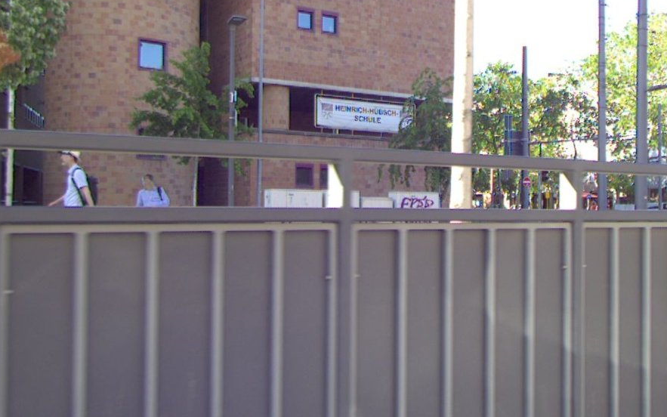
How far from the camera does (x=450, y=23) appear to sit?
323 centimetres

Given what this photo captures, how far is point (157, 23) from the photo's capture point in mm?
29571

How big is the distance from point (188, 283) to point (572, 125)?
2162 inches

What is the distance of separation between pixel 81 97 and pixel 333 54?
1087cm

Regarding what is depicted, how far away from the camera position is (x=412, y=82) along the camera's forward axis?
2906 cm

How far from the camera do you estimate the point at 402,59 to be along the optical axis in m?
35.4

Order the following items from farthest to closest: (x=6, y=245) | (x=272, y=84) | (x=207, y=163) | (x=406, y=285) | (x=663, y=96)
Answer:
(x=663, y=96) → (x=207, y=163) → (x=272, y=84) → (x=6, y=245) → (x=406, y=285)

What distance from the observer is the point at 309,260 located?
12476 millimetres

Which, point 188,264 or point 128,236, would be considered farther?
point 128,236

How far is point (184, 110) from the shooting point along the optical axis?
2349 centimetres

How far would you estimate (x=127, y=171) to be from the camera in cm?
2913

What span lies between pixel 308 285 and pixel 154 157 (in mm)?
19118

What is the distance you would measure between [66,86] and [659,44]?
183 feet

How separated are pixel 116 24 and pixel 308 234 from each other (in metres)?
17.2

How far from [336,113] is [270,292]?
23677 millimetres

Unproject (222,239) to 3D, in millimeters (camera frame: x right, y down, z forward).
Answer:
(-2163, 574, 14911)

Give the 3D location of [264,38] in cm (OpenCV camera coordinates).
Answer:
(-288, -698, 3179)

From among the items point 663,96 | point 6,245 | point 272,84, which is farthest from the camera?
point 663,96

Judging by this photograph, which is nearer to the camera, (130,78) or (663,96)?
(130,78)

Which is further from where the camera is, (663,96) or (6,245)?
(663,96)

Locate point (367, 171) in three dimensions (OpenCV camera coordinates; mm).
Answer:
(1599, -1640, 34412)

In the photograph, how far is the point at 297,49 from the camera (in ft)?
107

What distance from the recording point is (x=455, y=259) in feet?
45.4
